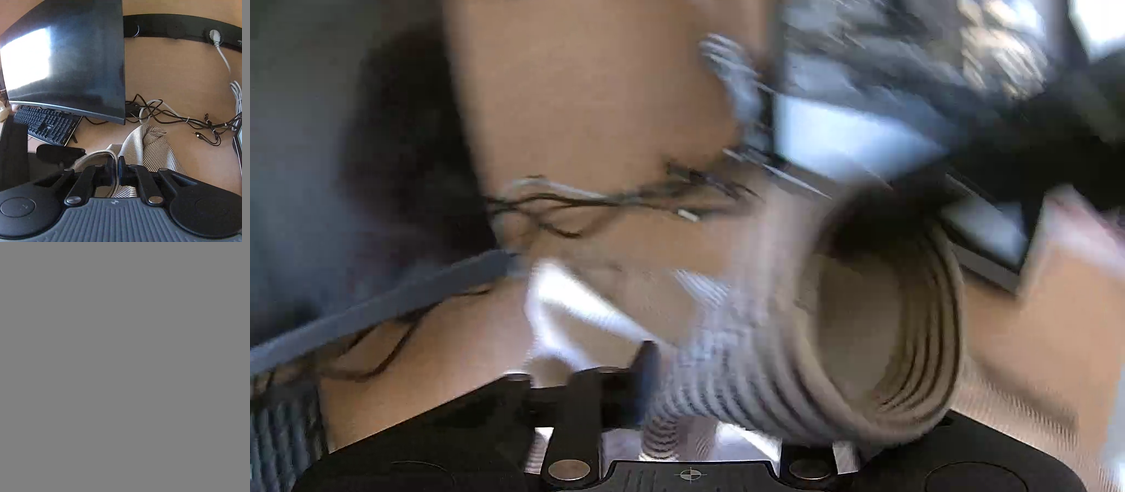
Q: How far does the dark monitor at (68, 63) lie from the point of view of this shot? Report lengths in centimeters. Number only.
A: 34.5
Q: How far does the striped garment at (152, 149) lie from the point of view of this shot? Report lengths in centimeters. Number only.
A: 34.9
Q: How far does the tan desk at (178, 78) lie from the point of view of this shot? Report lengths in centimeters. Number only.
A: 43.9
